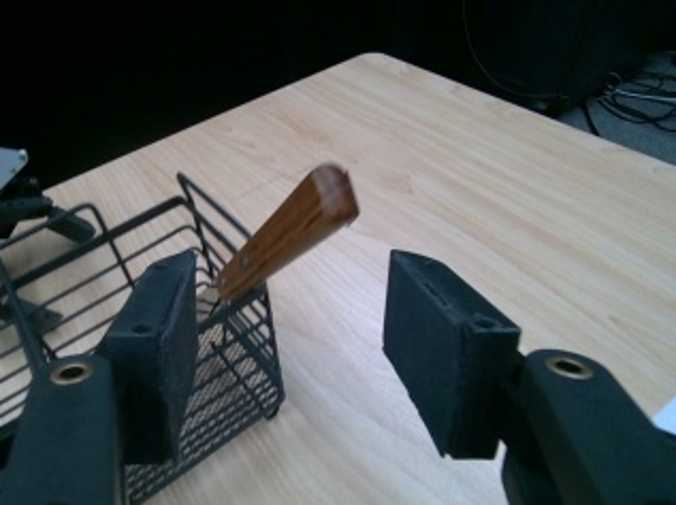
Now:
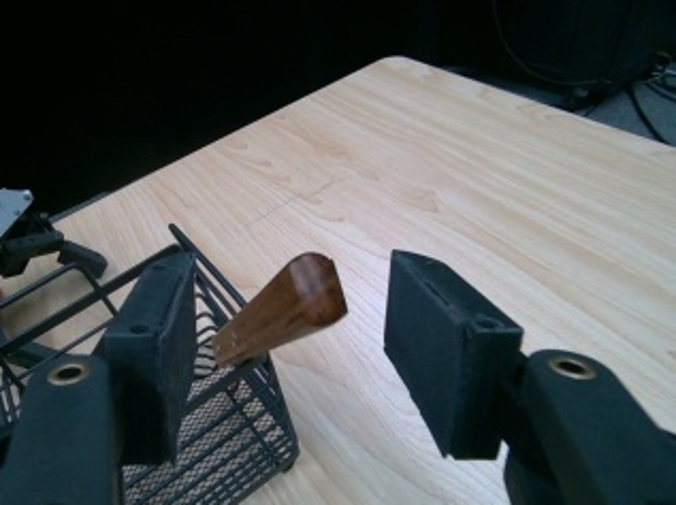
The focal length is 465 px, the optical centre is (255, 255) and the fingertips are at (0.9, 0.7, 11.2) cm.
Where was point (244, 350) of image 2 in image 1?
[254, 272]
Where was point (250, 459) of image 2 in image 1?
[232, 402]
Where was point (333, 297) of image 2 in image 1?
[349, 197]
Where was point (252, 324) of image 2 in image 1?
[266, 242]
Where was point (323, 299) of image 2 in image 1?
[340, 199]
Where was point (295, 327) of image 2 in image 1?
[315, 226]
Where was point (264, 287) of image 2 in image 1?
[281, 203]
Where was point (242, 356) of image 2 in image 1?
[249, 281]
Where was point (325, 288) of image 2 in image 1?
[342, 191]
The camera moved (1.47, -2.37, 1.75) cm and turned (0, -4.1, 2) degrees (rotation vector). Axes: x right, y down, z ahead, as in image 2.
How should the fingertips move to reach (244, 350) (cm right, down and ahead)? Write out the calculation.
In image 1: (254, 272)
Lens distortion: small
Corrected for the turn = (254, 272) rotated by (0, 4.1, -2) degrees = (288, 271)
Disparity in y = 271 - 350 = -79 px
Pixels from centre = 271 - 255 = 16 px
Depth = (focal length * move down - pixels from centre * move ahead) / disparity = (465 * (-2.37) - 16 * 1.75) / (-79) = (-1102.05 - 28) / (-79) = -1130.05 / (-79) = 14.3 cm
Right of the camera = (x - centre x) * depth / focal length = (244 - 255) * 14.3 / 465 = -0.3 cm
Down from the camera = (y - centre y) * depth / focal length = (350 - 255) * 14.3 / 465 = 2.9 cm
From the fingertips = (right, down, depth) - fingertips = (-0.3, 2.9, 14.3) - (0.9, 0.7, 11.2) = (-1.2, 2.2, 3.1) cm
Is that point where the fingertips would close? no
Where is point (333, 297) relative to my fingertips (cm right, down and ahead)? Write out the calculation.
In image 1: (349, 197)
Lens distortion: small
Corrected for the turn = (349, 197) rotated by (0, 4.1, -2) degrees = (382, 192)
Disparity in y = 192 - 297 = -105 px
Pixels from centre = 192 - 255 = -63 px
Depth = (focal length * move down - pixels from centre * move ahead) / disparity = (465 * (-2.37) - (-63) * 1.75) / (-105) = (-1102.05 - (-110.25)) / (-105) = -991.8 / (-105) = 9.4 cm
Right of the camera = (x - centre x) * depth / focal length = (333 - 255) * 9.4 / 465 = 1.6 cm
Down from the camera = (y - centre y) * depth / focal length = (297 - 255) * 9.4 / 465 = 0.8 cm
From the fingertips = (right, down, depth) - fingertips = (1.6, 0.8, 9.4) - (0.9, 0.7, 11.2) = (0.7, 0.1, -1.8) cm
Is that point where the fingertips would close? yes
